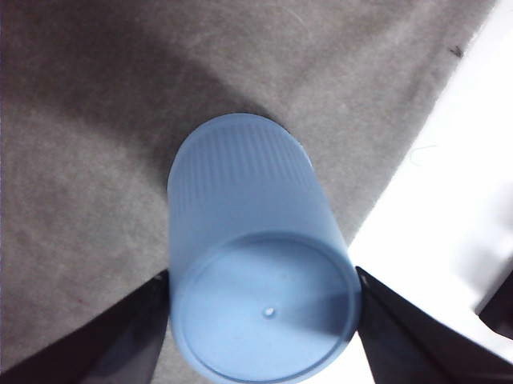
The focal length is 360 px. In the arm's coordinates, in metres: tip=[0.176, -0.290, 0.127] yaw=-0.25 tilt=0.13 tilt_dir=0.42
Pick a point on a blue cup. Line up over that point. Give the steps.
Blue cup: at (266, 284)
Spot straight below the gripper: (265, 279)
Error right in the image ≈ -0.001 m
Error up in the image ≈ 0.009 m
Image right, in the arm's axes = (cos(yaw), sin(yaw)) = (cos(-0.25), sin(-0.25)) = (0.969, -0.247)
Image up, in the arm's axes = (-sin(yaw), cos(yaw)) = (0.247, 0.969)
Move = error right × image right + error up × image up = -0.001 × (0.969, -0.247) + 0.009 × (0.247, 0.969) = (0.001, 0.009) m
New position = tip + move = (0.176, -0.290) + (0.001, 0.009) = (0.177, -0.281) m
Distance to move = √(0.001² + 0.009²) = 0.009 m
Already lined up (within 0.02 m)? 0.009 < 0.02, so yes
